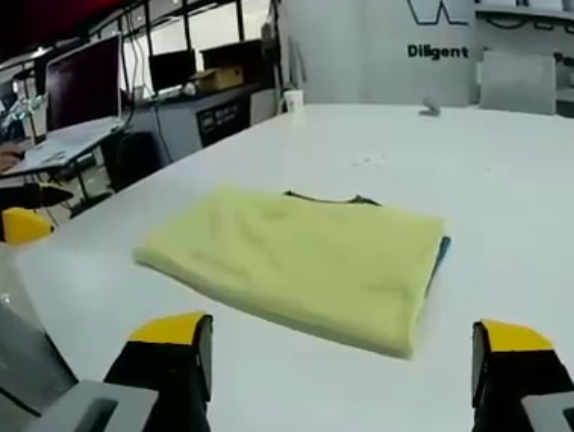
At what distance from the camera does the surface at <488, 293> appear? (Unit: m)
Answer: 0.320 m
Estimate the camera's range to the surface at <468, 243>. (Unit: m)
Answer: 0.430 m
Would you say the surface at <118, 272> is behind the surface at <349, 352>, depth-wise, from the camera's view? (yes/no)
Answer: yes
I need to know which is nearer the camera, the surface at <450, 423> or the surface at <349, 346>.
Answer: the surface at <450, 423>
